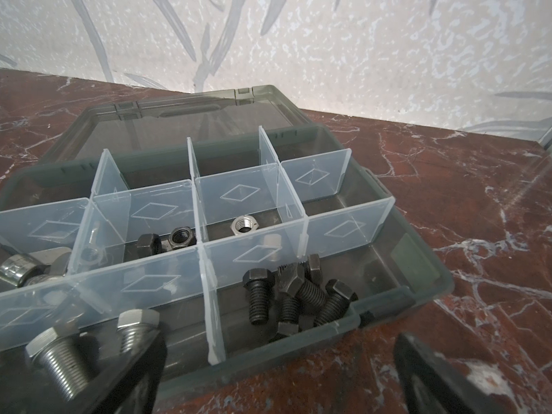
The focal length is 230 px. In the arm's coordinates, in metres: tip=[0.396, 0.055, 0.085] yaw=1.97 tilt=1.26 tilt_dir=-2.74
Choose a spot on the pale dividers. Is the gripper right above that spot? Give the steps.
Pale dividers: pixel (252, 251)
Going straight down, the gripper lands at: (273, 363)
Offset right in the picture ≈ -0.015 m
Offset up in the picture ≈ 0.066 m
Picture right, in the arm's axes = (cos(yaw), sin(yaw)) = (cos(1.97), sin(1.97)) = (-0.389, 0.921)
Picture up, in the arm's axes = (-sin(yaw), cos(yaw)) = (-0.921, -0.389)
Move = offset right × picture right + offset up × picture up = -0.015 × (-0.389, 0.921) + 0.066 × (-0.921, -0.389) = (-0.055, -0.039) m
Goal = tip + move = (0.396, 0.055) + (-0.055, -0.039) = (0.341, 0.016) m
Distance to move = √((-0.055)² + (-0.039)²) = 0.067 m
Lined up (within 0.02 m)? 0.067 ≥ 0.02, so no
